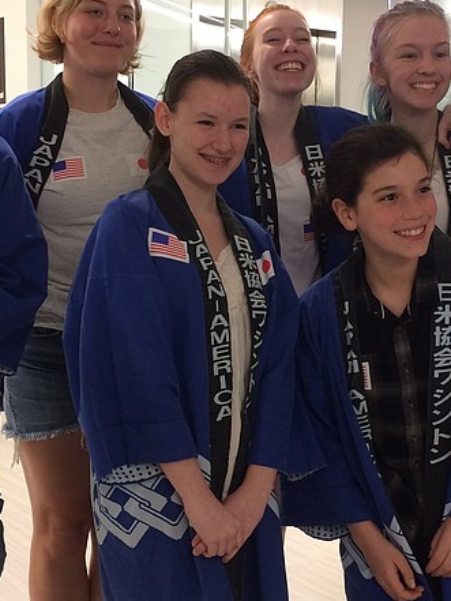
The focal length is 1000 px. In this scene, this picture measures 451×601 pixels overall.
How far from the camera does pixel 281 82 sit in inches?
84.9

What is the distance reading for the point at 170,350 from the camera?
5.44ft

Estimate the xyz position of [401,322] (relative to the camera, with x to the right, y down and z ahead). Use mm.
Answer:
(318, 39, 1795)

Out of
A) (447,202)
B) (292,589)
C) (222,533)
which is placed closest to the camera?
(222,533)

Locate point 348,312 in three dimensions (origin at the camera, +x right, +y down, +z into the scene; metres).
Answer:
(0.22, 0.02, 1.80)

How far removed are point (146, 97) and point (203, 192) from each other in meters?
0.58

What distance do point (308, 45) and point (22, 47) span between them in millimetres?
4094

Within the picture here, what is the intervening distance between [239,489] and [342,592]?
1.53 meters

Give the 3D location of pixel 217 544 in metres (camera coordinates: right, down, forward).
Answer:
(-0.01, 0.40, 1.64)

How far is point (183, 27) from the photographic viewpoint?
16.6ft

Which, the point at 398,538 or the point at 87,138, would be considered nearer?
the point at 398,538

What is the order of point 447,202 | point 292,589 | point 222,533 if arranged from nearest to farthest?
1. point 222,533
2. point 447,202
3. point 292,589

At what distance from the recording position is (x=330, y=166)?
6.11 ft

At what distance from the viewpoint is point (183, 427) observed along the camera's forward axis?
1632 millimetres

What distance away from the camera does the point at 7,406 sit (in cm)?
223

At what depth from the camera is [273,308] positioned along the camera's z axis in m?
1.78

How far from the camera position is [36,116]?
6.99 feet

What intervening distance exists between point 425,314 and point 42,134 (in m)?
0.89

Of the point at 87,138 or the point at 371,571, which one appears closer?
the point at 371,571

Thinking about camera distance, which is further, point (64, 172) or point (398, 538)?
point (64, 172)

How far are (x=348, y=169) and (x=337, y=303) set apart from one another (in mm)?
246

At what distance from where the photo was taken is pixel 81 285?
5.74 ft

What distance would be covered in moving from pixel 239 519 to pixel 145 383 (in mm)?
284
